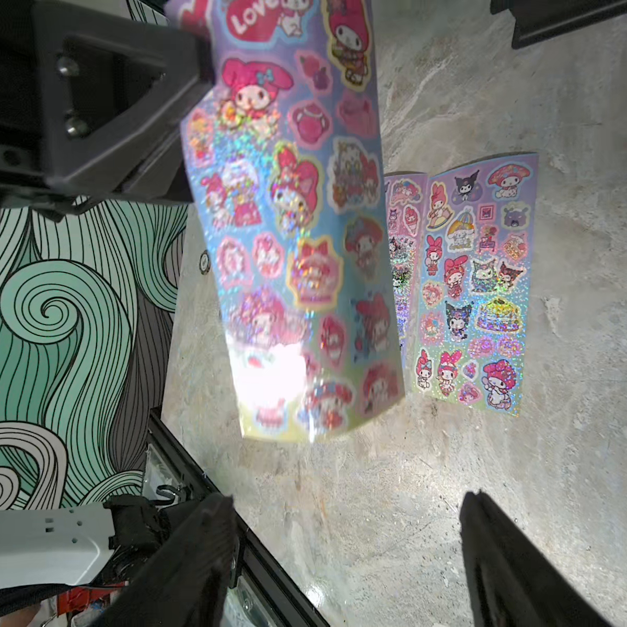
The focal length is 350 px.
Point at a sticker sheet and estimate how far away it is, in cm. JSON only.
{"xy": [283, 147], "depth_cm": 12.3}
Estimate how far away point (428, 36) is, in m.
0.296
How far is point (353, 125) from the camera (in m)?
0.129
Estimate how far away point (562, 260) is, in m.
0.223
